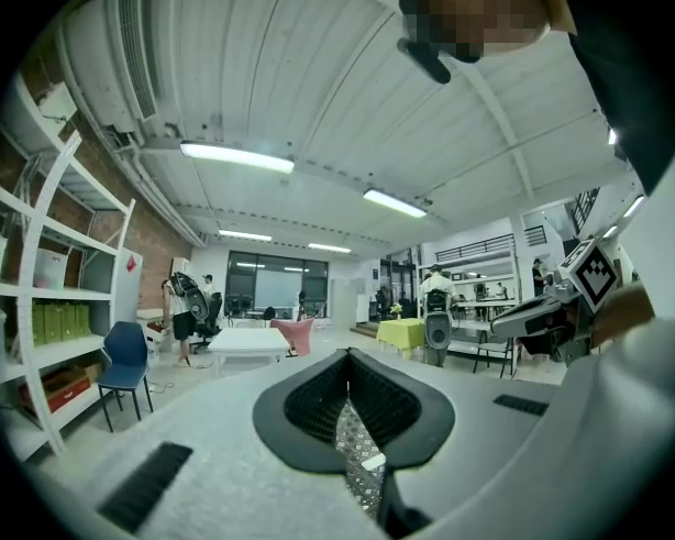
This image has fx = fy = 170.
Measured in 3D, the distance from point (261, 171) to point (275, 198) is 0.73 metres.
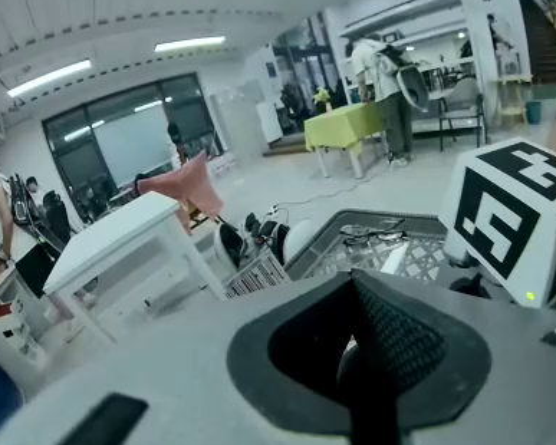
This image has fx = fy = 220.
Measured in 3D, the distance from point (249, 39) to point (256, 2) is 1.35 metres.
